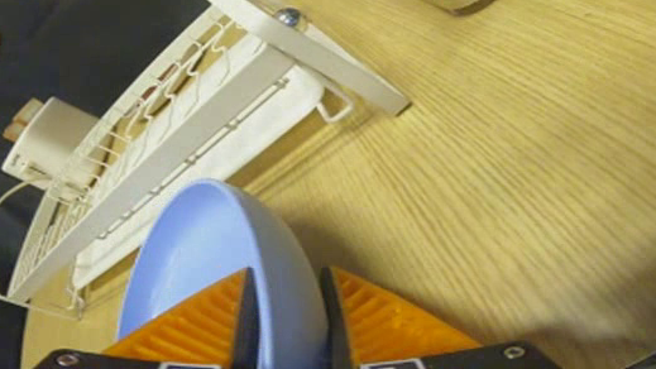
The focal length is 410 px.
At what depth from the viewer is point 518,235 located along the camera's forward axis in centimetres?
13.6

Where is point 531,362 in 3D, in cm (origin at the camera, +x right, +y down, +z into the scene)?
(4.6, 4.6, 7.6)

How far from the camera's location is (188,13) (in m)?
0.719

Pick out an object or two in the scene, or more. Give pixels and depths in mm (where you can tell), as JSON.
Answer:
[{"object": "wooden tabletop", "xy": [589, 143], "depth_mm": 134}, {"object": "white dish rack", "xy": [199, 104]}]

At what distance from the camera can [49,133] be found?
0.549 metres

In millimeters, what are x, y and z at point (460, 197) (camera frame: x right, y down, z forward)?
(54, 7, 162)

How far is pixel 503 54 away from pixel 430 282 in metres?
0.131

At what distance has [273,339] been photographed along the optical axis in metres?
0.097

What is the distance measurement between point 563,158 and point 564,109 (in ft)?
0.087

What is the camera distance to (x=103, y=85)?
0.789 m

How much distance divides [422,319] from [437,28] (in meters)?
0.203

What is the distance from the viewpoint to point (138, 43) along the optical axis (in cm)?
74.1

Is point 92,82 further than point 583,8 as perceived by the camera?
Yes

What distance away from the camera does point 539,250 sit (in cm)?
12.8

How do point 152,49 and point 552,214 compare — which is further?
point 152,49

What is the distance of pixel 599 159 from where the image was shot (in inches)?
5.04

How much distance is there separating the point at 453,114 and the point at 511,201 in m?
0.064

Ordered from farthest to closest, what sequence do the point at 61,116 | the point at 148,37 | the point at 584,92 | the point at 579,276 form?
the point at 148,37 → the point at 61,116 → the point at 584,92 → the point at 579,276
